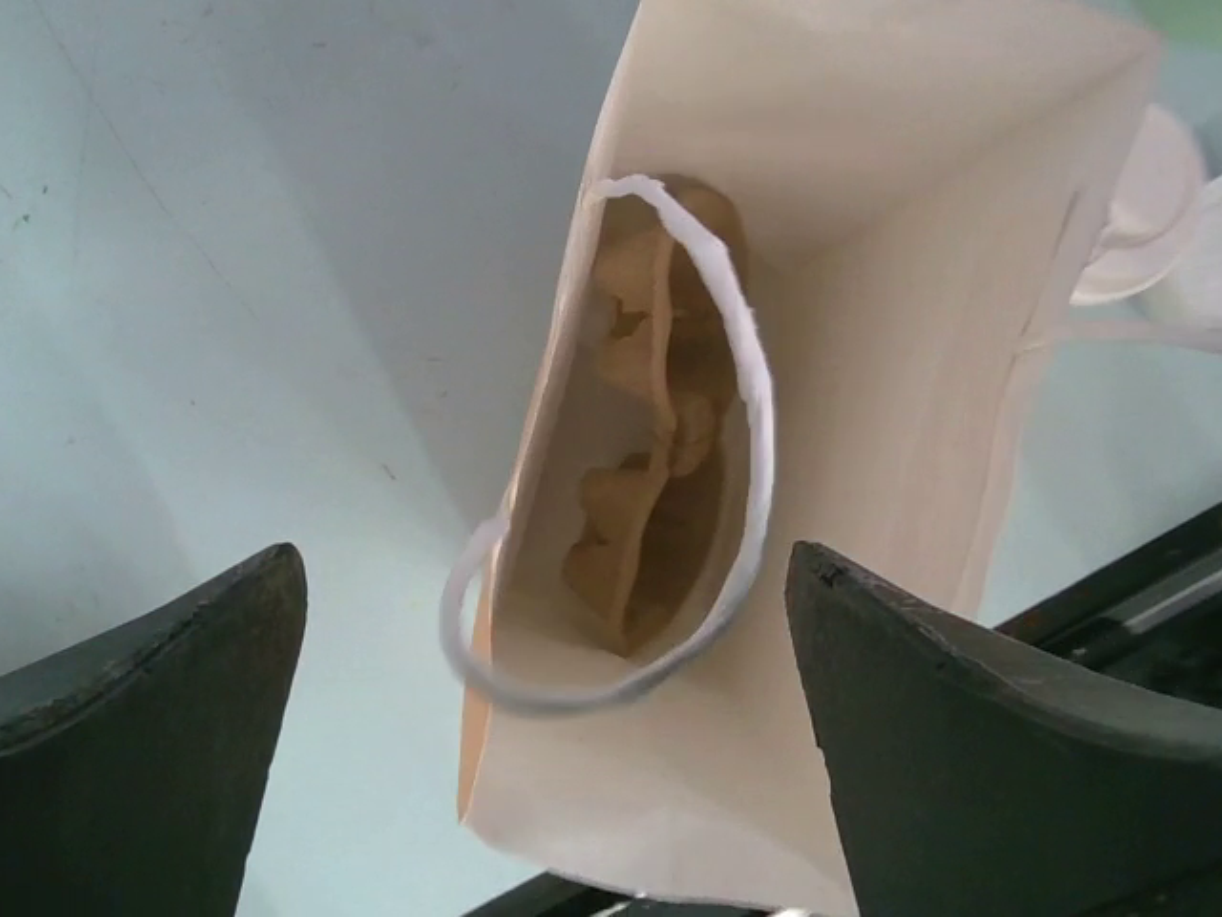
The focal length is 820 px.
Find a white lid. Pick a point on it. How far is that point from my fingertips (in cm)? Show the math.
Where the fingertips would meet: at (545, 560), depth ≈ 14.9 cm
White lid: at (1142, 237), depth ≈ 33.6 cm
Ahead = object depth - fingertip depth = 33.6 - 14.9 = 18.7 cm
Right of the fingertips ≈ 24.5 cm
Down from the fingertips ≈ -11.0 cm
Distance = √(ahead² + right² + down²) = √(18.7² + 24.5² + (-11.0)²) = 32.7 cm
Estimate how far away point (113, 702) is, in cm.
8.4
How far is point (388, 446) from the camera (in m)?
0.450
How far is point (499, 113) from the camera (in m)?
0.447
